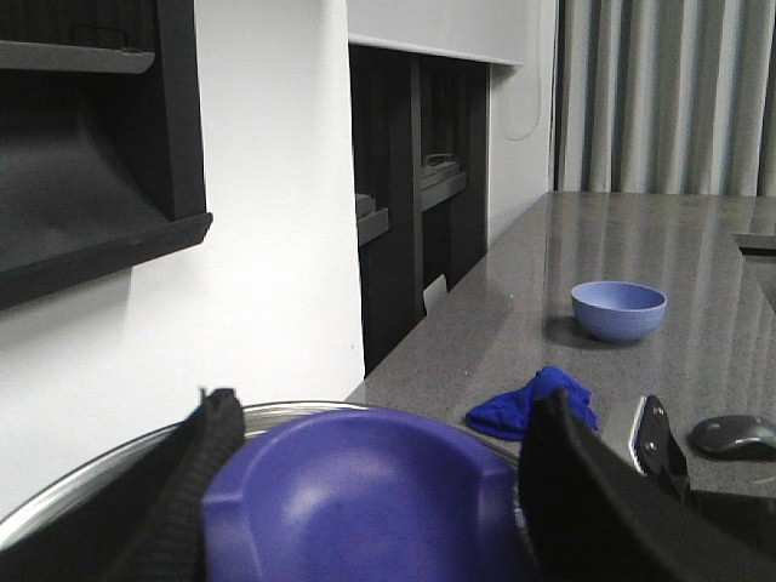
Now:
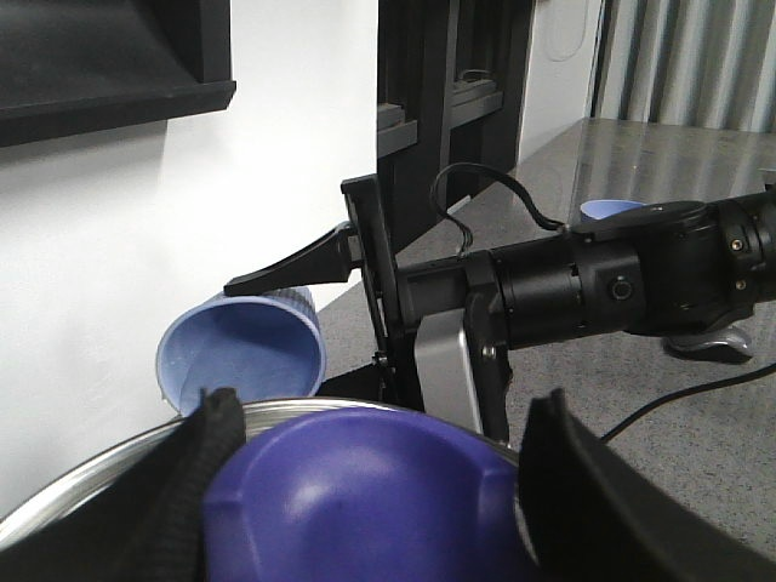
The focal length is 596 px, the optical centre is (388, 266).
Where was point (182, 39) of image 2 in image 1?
[149, 176]
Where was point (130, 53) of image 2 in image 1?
[89, 199]
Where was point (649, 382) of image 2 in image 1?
hidden
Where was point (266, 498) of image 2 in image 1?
on the gripper
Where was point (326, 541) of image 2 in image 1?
moved
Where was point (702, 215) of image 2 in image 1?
moved
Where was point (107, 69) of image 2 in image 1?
[62, 222]
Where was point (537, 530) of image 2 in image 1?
on the gripper
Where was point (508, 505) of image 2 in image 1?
on the gripper
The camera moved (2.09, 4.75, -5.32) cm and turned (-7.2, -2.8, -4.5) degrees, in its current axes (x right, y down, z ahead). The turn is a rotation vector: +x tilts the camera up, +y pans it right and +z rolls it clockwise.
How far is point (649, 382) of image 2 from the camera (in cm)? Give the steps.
In image 1: hidden, so can't triangulate
Depth ≈ 69.5 cm
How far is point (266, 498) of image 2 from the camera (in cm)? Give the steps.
In image 1: it moves with the camera, so can't triangulate
Depth ≈ 10.1 cm
